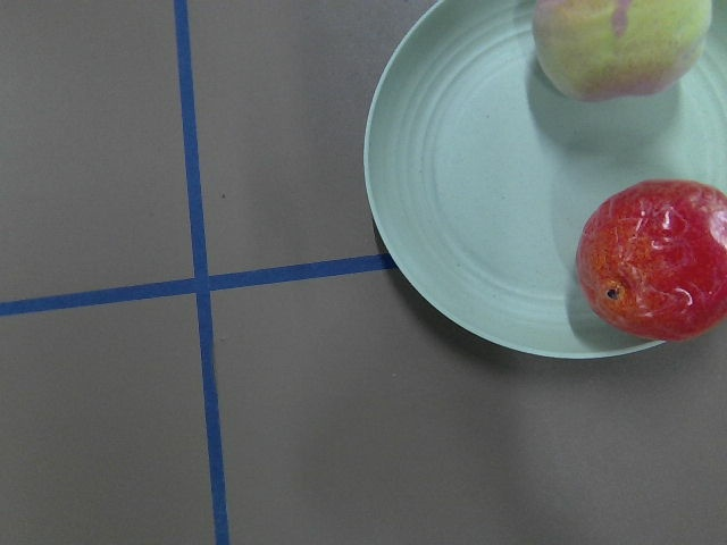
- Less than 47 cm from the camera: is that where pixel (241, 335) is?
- yes
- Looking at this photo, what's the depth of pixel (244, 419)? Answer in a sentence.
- The z-distance from the camera to pixel (244, 419) is 34.8 cm.
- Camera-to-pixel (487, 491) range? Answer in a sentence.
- The camera is separated from pixel (487, 491) by 31.8 cm.
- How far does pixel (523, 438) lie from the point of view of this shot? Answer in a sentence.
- In this image, the depth of pixel (523, 438) is roughly 31.5 cm.
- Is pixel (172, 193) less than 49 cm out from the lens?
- yes
